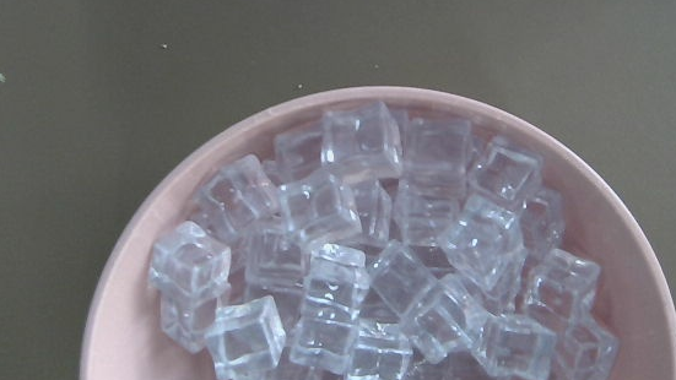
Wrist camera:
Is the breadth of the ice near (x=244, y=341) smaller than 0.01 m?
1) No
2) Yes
1
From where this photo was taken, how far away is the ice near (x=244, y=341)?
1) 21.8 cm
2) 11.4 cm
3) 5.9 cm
1
